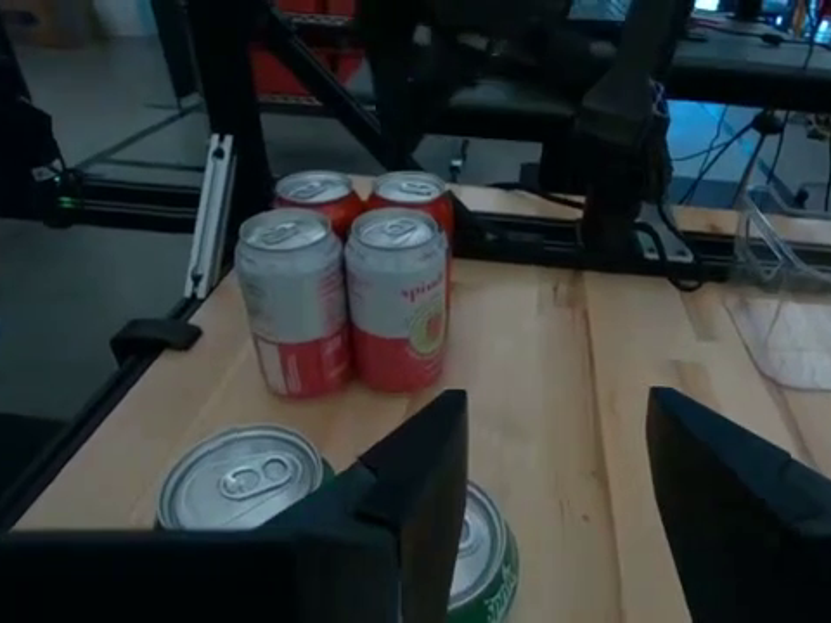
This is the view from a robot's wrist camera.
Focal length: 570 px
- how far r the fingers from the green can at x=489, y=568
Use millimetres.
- About 96 millimeters.
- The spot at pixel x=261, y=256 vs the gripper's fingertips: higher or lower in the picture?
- Higher.
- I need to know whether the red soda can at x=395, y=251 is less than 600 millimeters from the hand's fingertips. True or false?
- True.
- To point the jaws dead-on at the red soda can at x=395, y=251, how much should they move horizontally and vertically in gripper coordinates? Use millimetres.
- Left 71 millimeters and down 30 millimeters.
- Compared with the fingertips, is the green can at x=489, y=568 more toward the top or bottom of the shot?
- Bottom.
